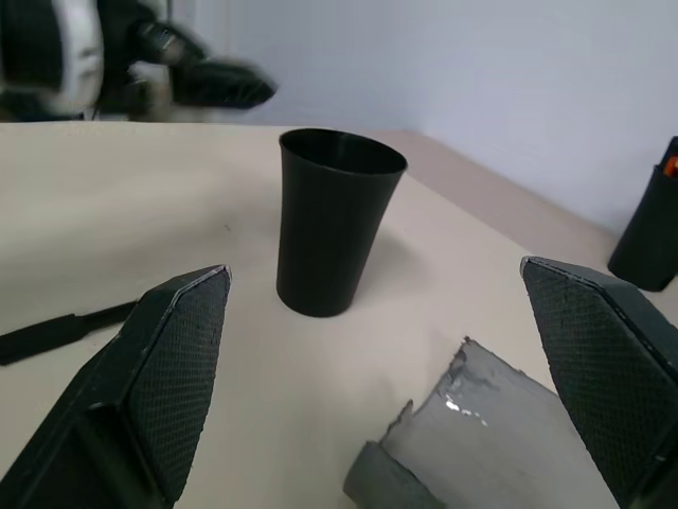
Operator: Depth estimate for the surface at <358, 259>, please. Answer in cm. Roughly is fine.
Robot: about 28 centimetres
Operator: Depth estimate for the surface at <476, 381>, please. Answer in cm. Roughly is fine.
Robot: about 25 centimetres
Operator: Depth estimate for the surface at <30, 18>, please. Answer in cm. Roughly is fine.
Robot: about 18 centimetres
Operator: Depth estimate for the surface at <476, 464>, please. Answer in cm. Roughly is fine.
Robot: about 21 centimetres
